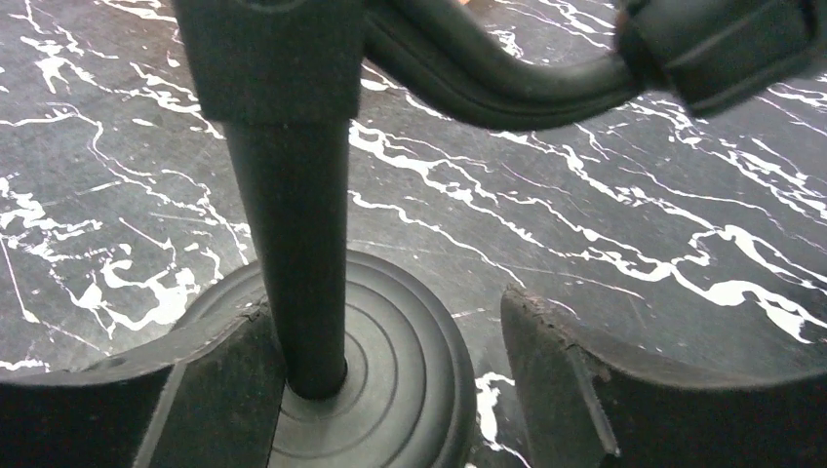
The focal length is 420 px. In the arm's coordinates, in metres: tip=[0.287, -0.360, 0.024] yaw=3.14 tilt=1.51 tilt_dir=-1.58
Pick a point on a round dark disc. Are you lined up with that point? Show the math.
Round dark disc: at (423, 409)
Where the gripper would land if lowered straight down: (391, 315)
Gap right in the image ~ 0.012 m
Gap up in the image ~ -0.035 m
Image right, in the arm's axes = (cos(yaw), sin(yaw)) = (cos(3.14), sin(3.14)) = (-1.000, 0.002)
Image up, in the arm's axes = (-sin(yaw), cos(yaw)) = (-0.002, -1.000)
Move = gap right * image right + gap up * image up = 0.012 * (-1.000, 0.002) + (-0.035) * (-0.002, -1.000) = (-0.012, 0.035) m
Goal = tip + move = (0.287, -0.360) + (-0.012, 0.035) = (0.275, -0.325) m
Distance to move = sqrt((-0.012)**2 + 0.035**2) = 0.037 m
Lined up (within 0.02 m)? 0.037 >= 0.02, so no
